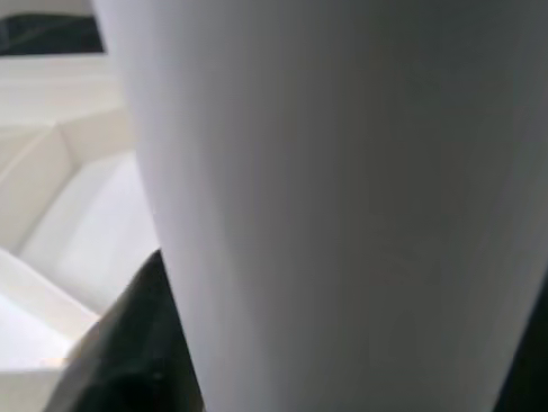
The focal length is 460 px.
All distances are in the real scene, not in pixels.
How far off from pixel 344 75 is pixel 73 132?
0.298 meters

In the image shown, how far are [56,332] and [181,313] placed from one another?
0.178 meters

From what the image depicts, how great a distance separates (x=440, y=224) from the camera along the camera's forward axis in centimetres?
4.8

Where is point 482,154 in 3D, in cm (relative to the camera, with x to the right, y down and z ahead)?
(2.1, -0.5, 4.4)

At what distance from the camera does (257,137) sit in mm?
46

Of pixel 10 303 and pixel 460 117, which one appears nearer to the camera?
pixel 460 117

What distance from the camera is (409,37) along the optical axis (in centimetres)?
3.8

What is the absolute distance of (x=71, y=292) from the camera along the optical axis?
22.9 cm

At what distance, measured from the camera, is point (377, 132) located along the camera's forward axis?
43 millimetres

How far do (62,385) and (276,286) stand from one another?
0.032m

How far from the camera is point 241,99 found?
4.4cm

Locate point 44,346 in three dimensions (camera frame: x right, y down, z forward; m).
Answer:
(-0.102, 0.062, 0.207)

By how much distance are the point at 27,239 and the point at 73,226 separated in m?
0.025

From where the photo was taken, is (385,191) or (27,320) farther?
(27,320)

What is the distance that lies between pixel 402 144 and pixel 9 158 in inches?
11.80

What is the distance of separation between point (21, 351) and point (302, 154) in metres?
0.209

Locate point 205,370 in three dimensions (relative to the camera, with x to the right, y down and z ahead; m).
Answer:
(-0.009, 0.023, 0.063)

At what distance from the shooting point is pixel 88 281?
23.3cm

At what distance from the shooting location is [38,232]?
26.5 centimetres

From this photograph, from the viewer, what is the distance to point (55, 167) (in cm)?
29.4

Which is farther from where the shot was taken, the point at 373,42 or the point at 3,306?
the point at 3,306
